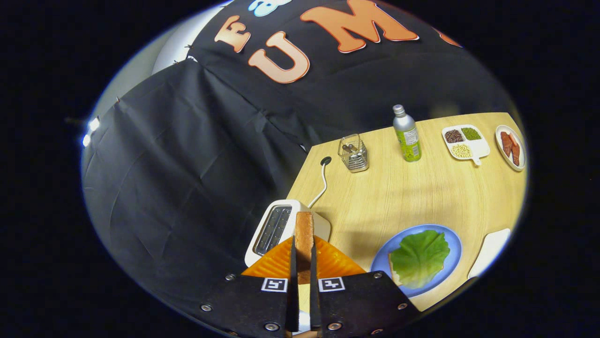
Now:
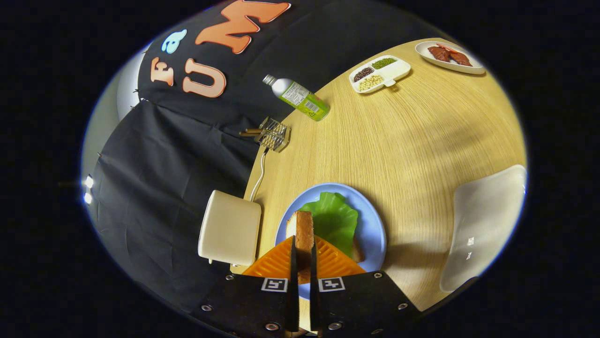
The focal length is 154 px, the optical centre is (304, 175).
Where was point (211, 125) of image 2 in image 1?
[258, 109]
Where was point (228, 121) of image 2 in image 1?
[278, 111]
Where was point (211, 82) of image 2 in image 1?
[288, 66]
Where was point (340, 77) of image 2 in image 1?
[426, 124]
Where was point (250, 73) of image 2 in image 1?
[337, 76]
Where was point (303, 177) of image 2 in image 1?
[395, 211]
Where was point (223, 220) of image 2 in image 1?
hidden
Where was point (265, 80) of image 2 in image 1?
[400, 110]
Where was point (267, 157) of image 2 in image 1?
[328, 169]
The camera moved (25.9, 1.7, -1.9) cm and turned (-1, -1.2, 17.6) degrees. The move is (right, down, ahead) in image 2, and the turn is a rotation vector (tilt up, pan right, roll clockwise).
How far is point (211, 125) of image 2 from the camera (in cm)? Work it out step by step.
Match in image 1: (258, 109)
Lens distortion: too large to triangulate
Depth by eye ≈ 94.1 cm
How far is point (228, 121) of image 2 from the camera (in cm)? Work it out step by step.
Match in image 1: (278, 111)
Lens distortion: too large to triangulate
Depth by eye ≈ 93.0 cm
